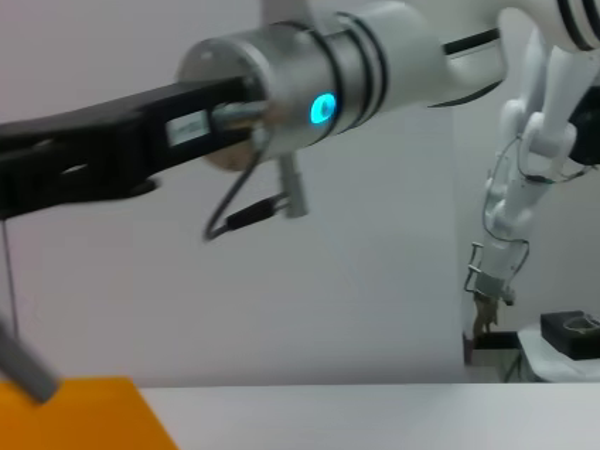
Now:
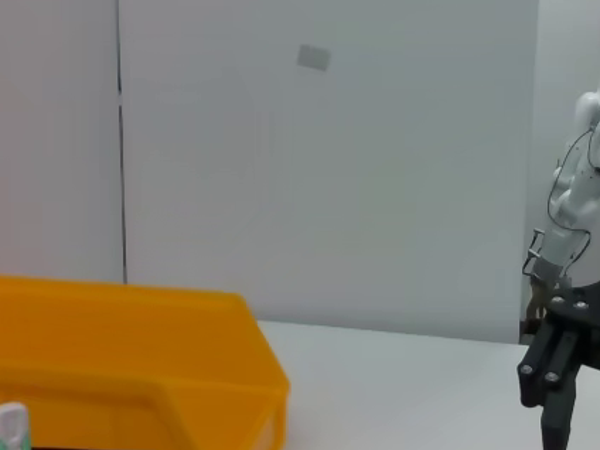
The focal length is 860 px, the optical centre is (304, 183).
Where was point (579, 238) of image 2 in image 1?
[518, 249]
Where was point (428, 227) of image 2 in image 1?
[354, 262]
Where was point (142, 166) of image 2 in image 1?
[26, 225]
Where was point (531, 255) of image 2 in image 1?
[471, 271]
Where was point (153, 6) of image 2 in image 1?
[21, 43]
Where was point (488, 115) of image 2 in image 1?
[407, 133]
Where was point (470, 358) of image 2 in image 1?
[414, 407]
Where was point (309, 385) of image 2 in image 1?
out of view
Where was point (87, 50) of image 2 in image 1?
out of view
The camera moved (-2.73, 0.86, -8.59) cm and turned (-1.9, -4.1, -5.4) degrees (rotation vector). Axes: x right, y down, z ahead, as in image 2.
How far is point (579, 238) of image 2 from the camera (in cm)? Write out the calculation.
Same point in image 1: (518, 249)
Lens distortion: small
Corrected for the turn = (518, 249) rotated by (1.9, 4.1, 5.4) degrees = (578, 245)
Shift in y = 245 - 238 = 7 px, too small to triangulate
Depth ≈ 191.0 cm
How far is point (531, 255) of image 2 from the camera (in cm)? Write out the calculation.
Same point in image 1: (471, 271)
Lens distortion: small
Corrected for the turn = (471, 271) rotated by (1.9, 4.1, 5.4) degrees = (527, 262)
Shift in y = 262 - 255 = 7 px, too small to triangulate
Depth ≈ 205.4 cm
